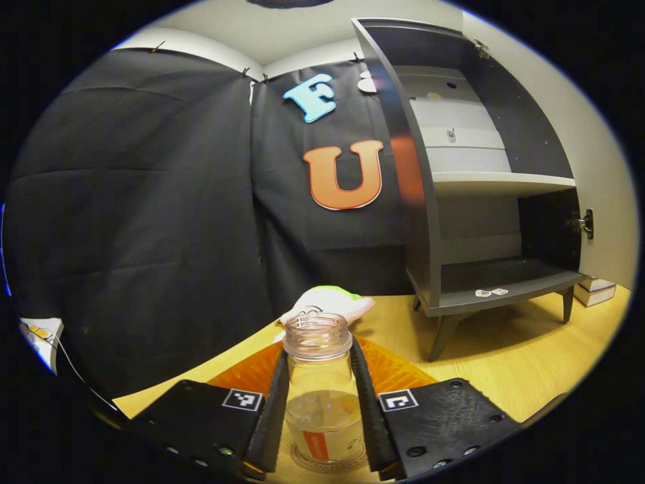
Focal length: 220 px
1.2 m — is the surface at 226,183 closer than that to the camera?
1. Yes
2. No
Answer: 1.
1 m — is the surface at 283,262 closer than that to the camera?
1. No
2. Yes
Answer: 2.
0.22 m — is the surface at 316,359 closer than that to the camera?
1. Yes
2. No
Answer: 1.
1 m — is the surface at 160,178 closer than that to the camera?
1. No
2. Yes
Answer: 2.
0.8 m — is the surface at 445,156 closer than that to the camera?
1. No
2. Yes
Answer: 2.
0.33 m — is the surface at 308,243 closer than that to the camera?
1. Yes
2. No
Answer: 2.
